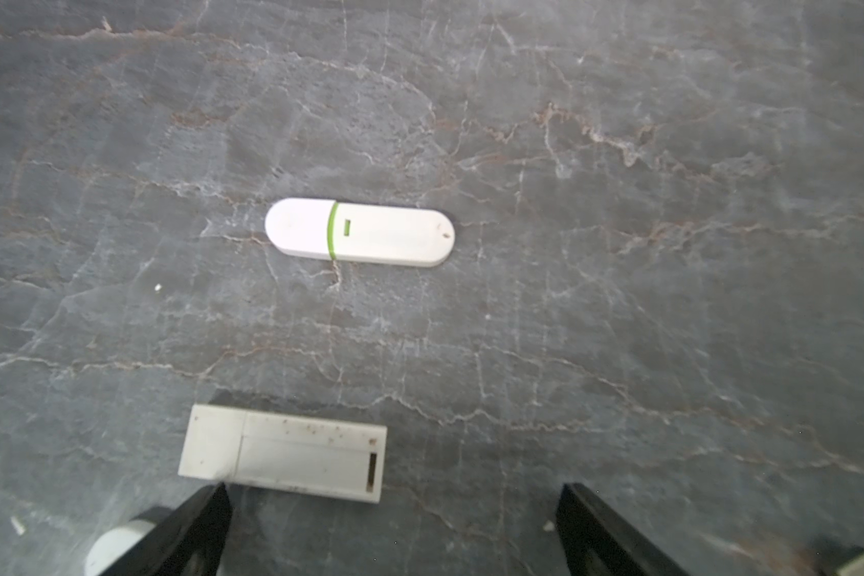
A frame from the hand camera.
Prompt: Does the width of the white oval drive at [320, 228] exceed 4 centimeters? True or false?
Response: false

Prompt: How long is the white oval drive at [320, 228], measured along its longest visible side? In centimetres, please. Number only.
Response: 6.0

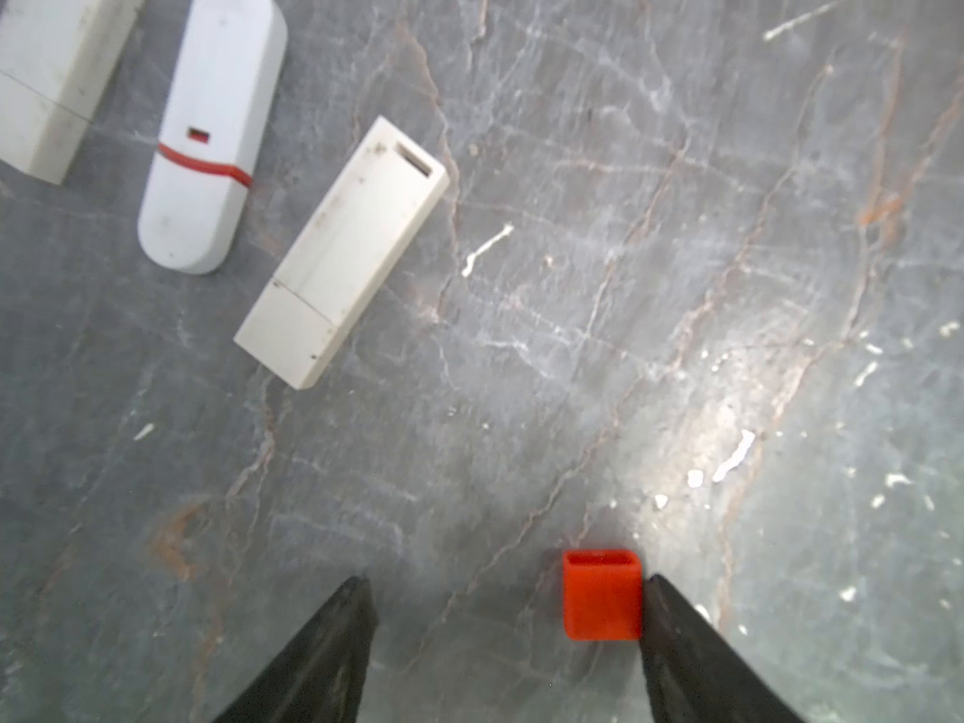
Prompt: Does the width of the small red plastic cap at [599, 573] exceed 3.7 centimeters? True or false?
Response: false

